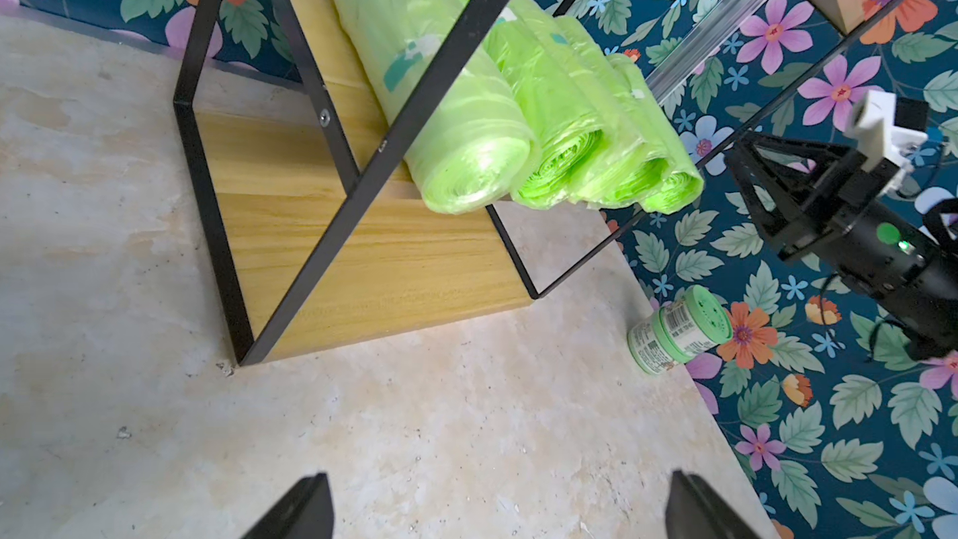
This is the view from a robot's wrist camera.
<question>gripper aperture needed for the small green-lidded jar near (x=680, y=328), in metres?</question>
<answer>The width across the small green-lidded jar near (x=680, y=328) works out to 0.078 m.</answer>
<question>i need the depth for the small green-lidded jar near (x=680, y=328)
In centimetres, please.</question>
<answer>The small green-lidded jar near (x=680, y=328) sits 52.9 cm from the camera.</answer>
